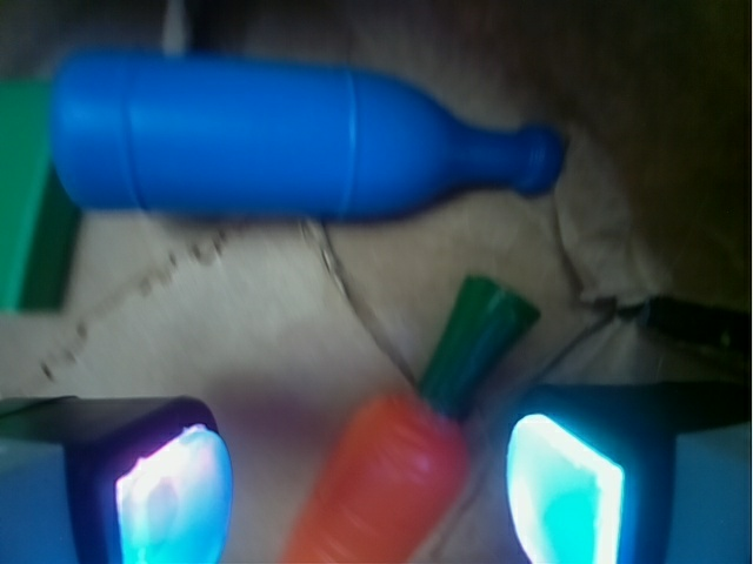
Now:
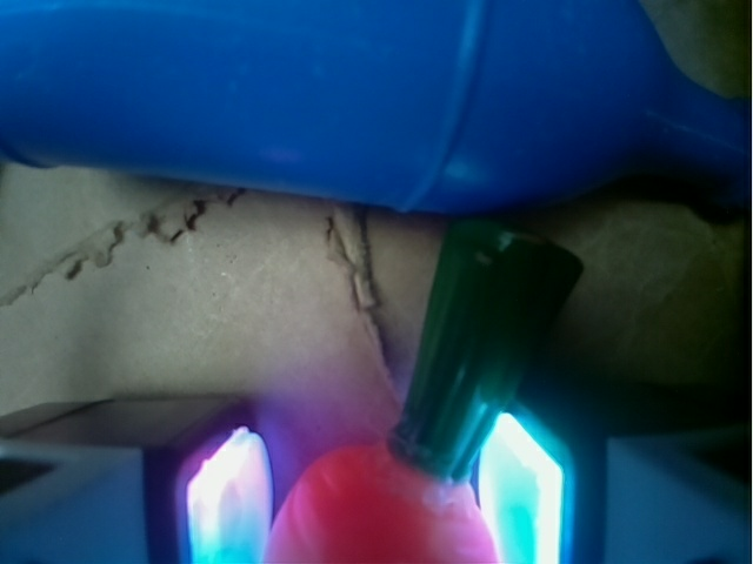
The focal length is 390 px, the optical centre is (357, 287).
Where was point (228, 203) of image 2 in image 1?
[239, 231]
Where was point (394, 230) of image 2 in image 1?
[341, 233]
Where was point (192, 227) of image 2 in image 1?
[219, 250]
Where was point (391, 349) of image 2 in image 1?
[350, 303]
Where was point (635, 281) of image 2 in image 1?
[489, 241]
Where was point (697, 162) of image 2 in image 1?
[494, 168]
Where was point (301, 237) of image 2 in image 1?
[287, 245]
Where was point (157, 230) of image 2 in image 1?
[197, 254]
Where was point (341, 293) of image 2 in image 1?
[316, 274]
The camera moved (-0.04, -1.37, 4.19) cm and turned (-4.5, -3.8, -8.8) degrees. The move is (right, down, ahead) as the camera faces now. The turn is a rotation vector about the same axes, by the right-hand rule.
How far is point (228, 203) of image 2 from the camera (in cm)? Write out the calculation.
Same point in image 1: (239, 231)
Lens distortion: small
With the camera's turn undone = (239, 231) rotated by (4.5, 3.8, 8.8) degrees = (277, 185)
Parallax in x = 277 - 228 = 49 px
Pixels from centre = 277 - 357 = -80 px
Depth = (focal length * move right - pixels from centre * move ahead) / parallax = (390 * (-0.04) - (-80) * 4.19) / 49 = (-15.6 - (-335.2)) / 49 = 319.6 / 49 = 6.5 cm
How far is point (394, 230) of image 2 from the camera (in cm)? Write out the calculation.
Same point in image 1: (341, 233)
Lens distortion: small
With the camera's turn undone = (341, 233) rotated by (4.5, 3.8, 8.8) degrees = (378, 202)
Parallax in y = 202 - 230 = -28 px
Pixels from centre = 202 - 287 = -85 px
Depth = (focal length * move down - pixels from centre * move ahead) / parallax = (390 * (-1.37) - (-85) * 4.19) / (-28) = (-534.3 - (-356.15)) / (-28) = -178.15 / (-28) = 6.4 cm
